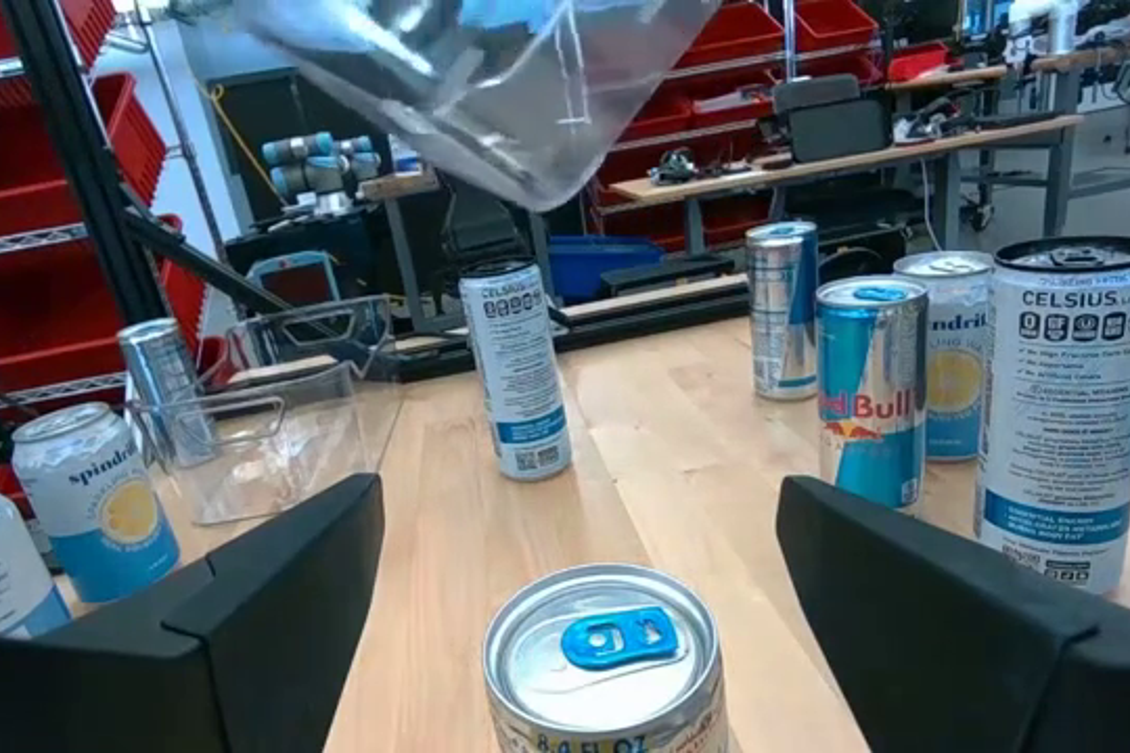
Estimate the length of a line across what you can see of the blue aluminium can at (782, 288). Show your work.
Physical span ≈ 14.0 cm
Edge pixels: (782, 222), (782, 398)
Span in the image = 398 - 222 = 176 px
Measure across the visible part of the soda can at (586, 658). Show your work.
Physical span ≈ 6.4 cm
Edge pixels: (484, 658), (720, 658)
Span in the image = 720 - 484 = 236 px
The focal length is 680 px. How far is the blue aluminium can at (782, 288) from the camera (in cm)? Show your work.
Depth = focal length · physical span / span in the image = 680 · 14.0 / 176 = 54.1 cm
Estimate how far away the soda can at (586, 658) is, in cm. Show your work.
Depth = focal length · physical span / span in the image = 680 · 6.4 / 236 = 18.4 cm
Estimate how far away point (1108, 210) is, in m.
3.470
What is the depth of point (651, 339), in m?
0.762
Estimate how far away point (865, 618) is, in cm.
8.5
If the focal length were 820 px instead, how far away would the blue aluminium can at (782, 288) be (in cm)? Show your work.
Depth = focal length · physical span / span in the image = 820 · 14.0 / 176 = 65.2 cm
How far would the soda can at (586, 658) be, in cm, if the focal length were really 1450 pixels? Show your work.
Depth = focal length · physical span / span in the image = 1450 · 6.4 / 236 = 39.3 cm
